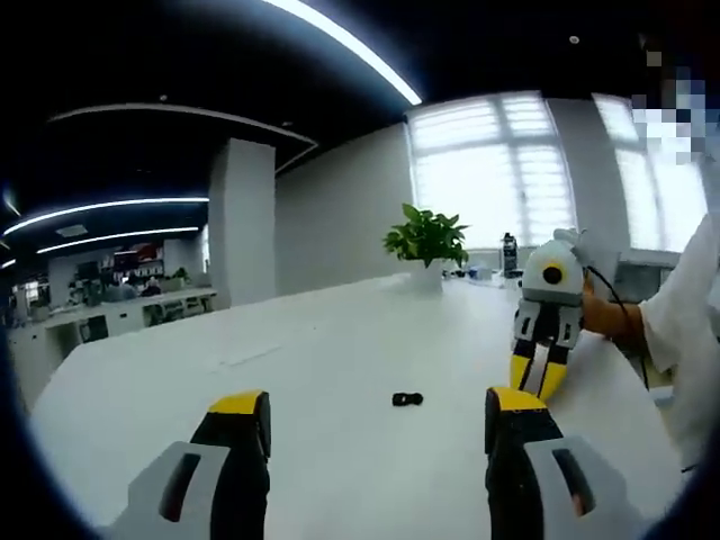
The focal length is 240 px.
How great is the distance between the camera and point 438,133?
2.254 m

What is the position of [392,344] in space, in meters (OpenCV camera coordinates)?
(0.037, 0.105, 0.398)

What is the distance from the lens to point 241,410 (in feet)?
0.260

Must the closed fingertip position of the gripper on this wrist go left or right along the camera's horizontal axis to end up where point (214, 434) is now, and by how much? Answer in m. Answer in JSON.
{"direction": "left", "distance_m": 0.054}

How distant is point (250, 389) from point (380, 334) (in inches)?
10.59

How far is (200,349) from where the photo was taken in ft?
1.273

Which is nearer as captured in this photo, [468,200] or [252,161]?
[468,200]

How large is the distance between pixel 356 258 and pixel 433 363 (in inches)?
103.69

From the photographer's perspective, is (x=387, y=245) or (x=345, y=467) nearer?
(x=345, y=467)

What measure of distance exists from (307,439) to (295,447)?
0.048 ft

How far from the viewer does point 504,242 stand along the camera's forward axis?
1140 mm

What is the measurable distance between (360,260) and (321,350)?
250.7 centimetres

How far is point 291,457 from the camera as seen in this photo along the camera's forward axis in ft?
0.486

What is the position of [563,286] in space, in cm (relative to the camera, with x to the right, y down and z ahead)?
(21.3, 0.3, 20.0)

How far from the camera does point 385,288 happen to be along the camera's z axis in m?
1.076

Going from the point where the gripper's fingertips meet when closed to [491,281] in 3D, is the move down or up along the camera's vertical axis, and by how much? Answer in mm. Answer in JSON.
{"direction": "up", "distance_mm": 57}

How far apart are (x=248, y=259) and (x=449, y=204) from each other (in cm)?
251.5

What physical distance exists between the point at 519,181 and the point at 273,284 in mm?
3261

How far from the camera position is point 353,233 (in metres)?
2.883

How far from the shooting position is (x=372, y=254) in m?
2.777

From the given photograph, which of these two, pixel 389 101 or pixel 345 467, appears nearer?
pixel 345 467

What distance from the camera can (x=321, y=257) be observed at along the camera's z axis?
126.17 inches

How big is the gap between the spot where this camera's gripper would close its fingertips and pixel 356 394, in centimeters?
14.8

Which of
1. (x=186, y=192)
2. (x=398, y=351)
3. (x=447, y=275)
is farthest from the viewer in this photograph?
(x=186, y=192)

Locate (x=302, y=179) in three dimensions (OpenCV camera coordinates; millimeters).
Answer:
(-1035, -1577, 3281)

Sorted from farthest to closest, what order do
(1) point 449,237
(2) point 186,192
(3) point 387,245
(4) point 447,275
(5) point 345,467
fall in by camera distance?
(2) point 186,192, (4) point 447,275, (3) point 387,245, (1) point 449,237, (5) point 345,467

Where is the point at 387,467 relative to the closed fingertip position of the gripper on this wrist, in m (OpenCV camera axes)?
(0.016, 0.086, 0.014)
